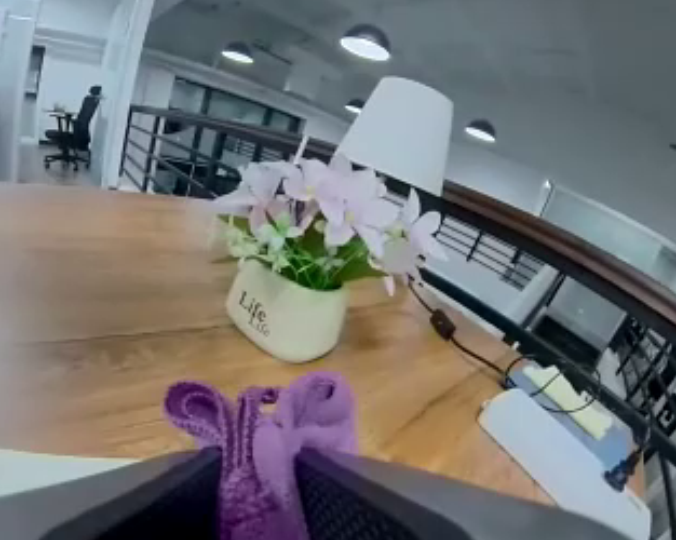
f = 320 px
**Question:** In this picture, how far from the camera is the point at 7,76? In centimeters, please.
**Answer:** 184.3

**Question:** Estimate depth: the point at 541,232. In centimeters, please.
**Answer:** 70.2

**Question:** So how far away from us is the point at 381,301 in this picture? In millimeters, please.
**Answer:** 570

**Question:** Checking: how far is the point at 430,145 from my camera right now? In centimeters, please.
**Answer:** 59.0

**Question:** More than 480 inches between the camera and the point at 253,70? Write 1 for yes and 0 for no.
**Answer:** 0

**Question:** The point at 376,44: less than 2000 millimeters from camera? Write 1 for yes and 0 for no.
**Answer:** 0

